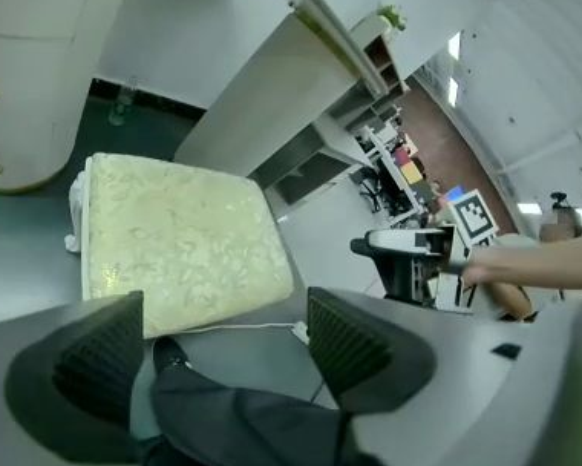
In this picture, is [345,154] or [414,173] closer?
[345,154]

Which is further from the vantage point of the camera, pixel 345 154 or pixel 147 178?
pixel 345 154

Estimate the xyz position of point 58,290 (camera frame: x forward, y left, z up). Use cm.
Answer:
(36.1, 49.5, -16.6)

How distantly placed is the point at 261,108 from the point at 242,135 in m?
0.104

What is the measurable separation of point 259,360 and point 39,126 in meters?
0.879

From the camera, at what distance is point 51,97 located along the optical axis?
0.695 feet

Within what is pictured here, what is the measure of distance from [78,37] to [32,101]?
14.2 centimetres

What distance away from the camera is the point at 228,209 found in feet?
1.195

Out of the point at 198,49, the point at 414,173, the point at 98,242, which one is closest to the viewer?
the point at 98,242

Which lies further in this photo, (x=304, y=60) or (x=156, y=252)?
(x=304, y=60)

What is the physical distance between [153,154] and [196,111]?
35.2cm

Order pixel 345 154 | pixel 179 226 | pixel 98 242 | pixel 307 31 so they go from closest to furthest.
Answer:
pixel 98 242 → pixel 179 226 → pixel 307 31 → pixel 345 154

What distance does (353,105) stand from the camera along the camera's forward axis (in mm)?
1423

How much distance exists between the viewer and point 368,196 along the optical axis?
370.8 centimetres

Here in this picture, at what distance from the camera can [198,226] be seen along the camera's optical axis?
12.11 inches

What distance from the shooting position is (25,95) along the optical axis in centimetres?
16.2

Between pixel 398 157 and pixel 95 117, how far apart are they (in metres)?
3.447

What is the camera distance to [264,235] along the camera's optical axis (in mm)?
414

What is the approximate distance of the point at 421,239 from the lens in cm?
30.9

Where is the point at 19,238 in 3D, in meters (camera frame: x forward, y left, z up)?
(0.305, 0.597, -0.058)

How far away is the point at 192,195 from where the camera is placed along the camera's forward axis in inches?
12.33

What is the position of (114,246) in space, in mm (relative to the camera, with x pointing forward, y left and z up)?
(213, 193, -24)

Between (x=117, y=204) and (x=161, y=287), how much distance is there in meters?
0.115
